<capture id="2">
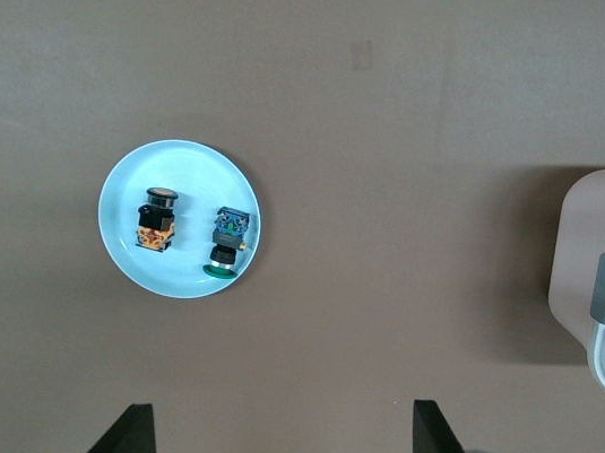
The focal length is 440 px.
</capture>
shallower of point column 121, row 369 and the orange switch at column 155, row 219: the orange switch at column 155, row 219
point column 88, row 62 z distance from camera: 49.2 centimetres
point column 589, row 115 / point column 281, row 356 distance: 46.6 centimetres
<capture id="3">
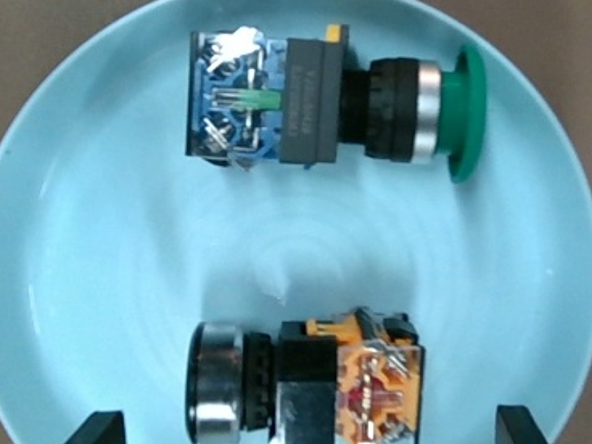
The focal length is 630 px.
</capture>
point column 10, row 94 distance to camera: 19.5 centimetres
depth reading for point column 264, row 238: 20.0 centimetres
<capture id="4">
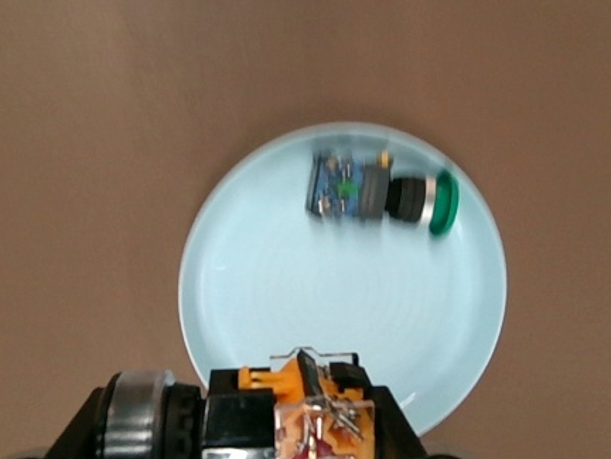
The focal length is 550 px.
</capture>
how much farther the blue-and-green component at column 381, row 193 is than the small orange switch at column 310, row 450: 16.0 centimetres
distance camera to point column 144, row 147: 30.1 centimetres
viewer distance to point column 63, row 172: 29.6 centimetres
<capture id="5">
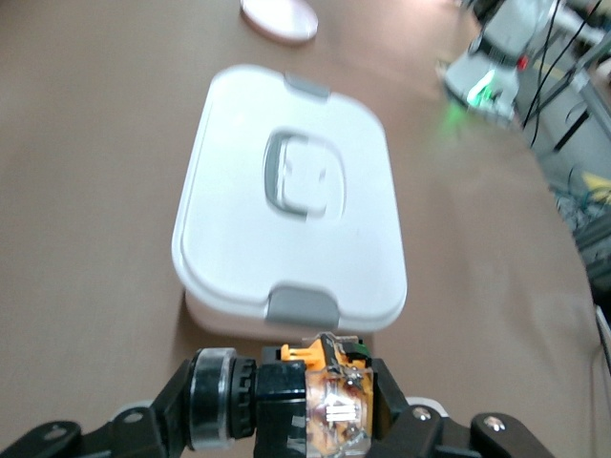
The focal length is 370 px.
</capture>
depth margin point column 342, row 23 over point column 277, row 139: 56.5 centimetres
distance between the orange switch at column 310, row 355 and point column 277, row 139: 32.5 centimetres
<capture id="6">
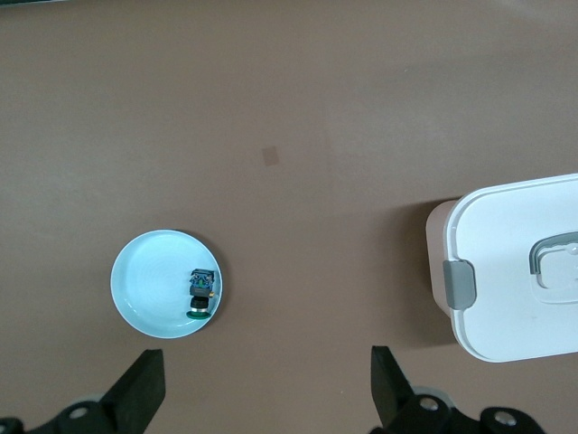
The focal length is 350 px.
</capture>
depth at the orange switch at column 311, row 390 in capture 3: 17.8 centimetres
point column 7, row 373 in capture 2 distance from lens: 57.3 centimetres
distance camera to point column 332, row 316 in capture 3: 20.4 centimetres
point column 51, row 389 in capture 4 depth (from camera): 30.9 centimetres
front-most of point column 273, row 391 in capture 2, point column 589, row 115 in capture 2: point column 589, row 115 in capture 2
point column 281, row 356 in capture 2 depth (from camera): 56.1 centimetres
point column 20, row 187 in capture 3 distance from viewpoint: 18.8 centimetres
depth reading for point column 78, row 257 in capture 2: 53.8 centimetres
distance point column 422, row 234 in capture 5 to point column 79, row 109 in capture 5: 58.3 centimetres
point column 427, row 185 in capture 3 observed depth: 19.4 centimetres
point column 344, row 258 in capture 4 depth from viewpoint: 32.3 centimetres
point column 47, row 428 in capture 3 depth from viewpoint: 20.3 centimetres
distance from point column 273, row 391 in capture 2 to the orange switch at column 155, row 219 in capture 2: 27.0 centimetres
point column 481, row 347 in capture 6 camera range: 46.3 centimetres
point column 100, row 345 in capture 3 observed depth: 20.7 centimetres
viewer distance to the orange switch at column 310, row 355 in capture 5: 13.9 centimetres
